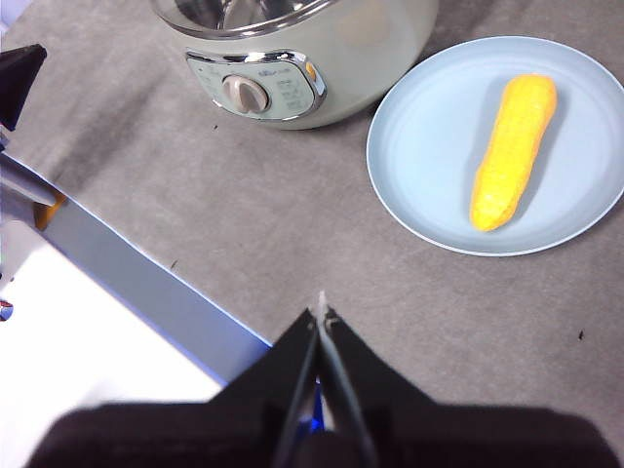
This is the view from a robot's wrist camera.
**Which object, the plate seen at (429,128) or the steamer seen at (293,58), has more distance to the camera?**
The plate.

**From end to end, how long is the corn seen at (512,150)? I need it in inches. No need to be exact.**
5in.

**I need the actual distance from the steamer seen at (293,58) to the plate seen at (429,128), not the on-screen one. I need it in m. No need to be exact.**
0.14m.

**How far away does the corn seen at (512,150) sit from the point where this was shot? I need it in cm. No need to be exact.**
33cm.

